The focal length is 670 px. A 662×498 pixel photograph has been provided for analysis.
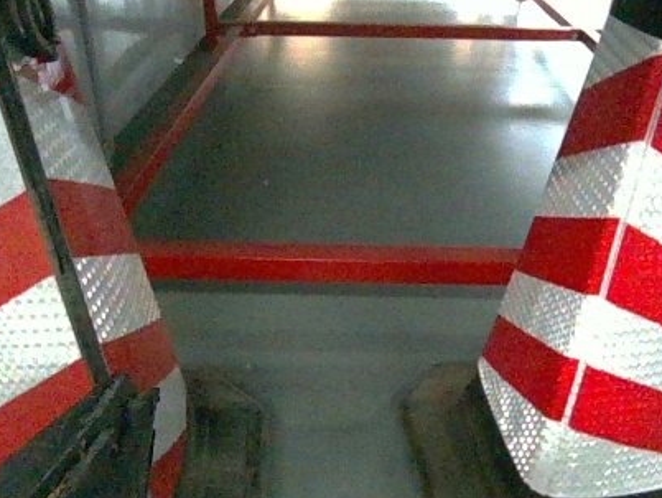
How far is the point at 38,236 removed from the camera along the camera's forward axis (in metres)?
0.433

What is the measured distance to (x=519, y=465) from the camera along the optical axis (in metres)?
0.639

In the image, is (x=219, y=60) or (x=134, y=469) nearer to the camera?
(x=134, y=469)

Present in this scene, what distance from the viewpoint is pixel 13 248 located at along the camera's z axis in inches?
17.07

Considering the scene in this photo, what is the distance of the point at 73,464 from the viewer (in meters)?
0.083

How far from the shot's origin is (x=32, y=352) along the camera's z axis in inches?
18.12

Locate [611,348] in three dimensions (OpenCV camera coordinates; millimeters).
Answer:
(239, 85, 555)

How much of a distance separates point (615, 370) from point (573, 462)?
0.327ft

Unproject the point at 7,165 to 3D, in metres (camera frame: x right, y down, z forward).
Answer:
(-0.196, -0.050, 0.413)

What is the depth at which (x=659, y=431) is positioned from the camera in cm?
59.2

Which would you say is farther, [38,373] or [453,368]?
[453,368]

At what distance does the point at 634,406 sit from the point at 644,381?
0.026 metres

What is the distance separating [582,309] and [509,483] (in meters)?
0.232

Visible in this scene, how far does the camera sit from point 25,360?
1.516 ft

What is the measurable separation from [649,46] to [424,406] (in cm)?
51.3

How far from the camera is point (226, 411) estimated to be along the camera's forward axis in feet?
2.542

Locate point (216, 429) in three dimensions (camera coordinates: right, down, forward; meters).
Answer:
(-0.127, 0.202, 0.750)

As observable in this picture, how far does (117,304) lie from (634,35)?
0.457 metres

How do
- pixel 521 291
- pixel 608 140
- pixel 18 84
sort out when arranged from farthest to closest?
pixel 521 291 > pixel 608 140 > pixel 18 84

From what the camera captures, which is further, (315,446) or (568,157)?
(315,446)

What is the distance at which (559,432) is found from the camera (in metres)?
0.591

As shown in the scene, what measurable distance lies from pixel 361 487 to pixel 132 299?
350 mm

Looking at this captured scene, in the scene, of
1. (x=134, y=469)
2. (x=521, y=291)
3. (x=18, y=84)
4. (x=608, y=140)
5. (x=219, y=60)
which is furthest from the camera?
(x=219, y=60)
